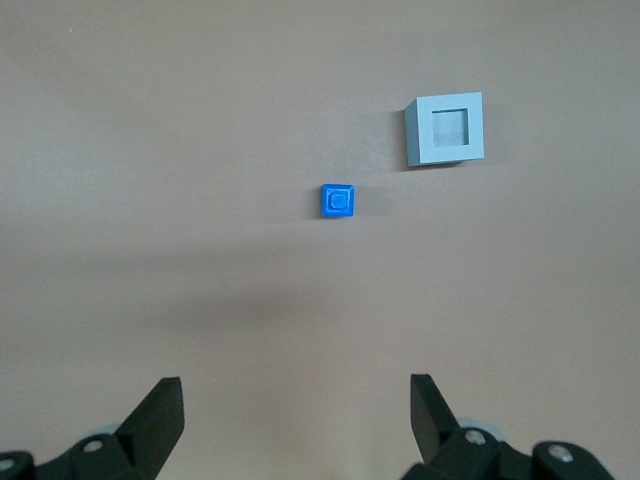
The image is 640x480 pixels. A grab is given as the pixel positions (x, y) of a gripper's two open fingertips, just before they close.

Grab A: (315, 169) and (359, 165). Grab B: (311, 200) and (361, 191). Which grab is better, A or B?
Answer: B

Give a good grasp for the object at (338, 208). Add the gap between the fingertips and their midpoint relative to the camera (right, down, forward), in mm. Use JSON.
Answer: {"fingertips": [[314, 200], [358, 200]], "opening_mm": 66, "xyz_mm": [18, -61, 581]}

